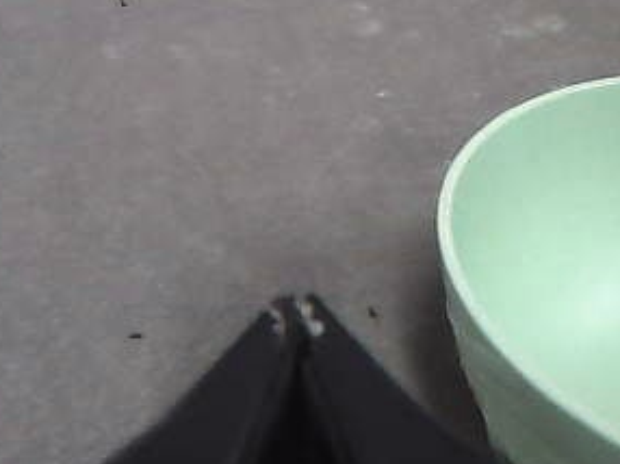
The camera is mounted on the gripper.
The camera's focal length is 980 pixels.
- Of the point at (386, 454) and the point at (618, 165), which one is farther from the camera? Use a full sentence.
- Between the point at (618, 165) and the point at (386, 454), the more distant from the lens is the point at (618, 165).
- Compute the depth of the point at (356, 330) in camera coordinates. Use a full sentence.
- The distance between the lens and the point at (356, 330) is 31 cm.
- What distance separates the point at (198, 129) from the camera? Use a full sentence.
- The scene depth at the point at (198, 129) is 40 cm.
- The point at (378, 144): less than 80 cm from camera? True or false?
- true
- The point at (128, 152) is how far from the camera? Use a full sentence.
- From the lens, the point at (128, 152) is about 39 cm away.
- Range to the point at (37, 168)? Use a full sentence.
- From the viewpoint of this photo, the point at (37, 168) is 38 cm away.
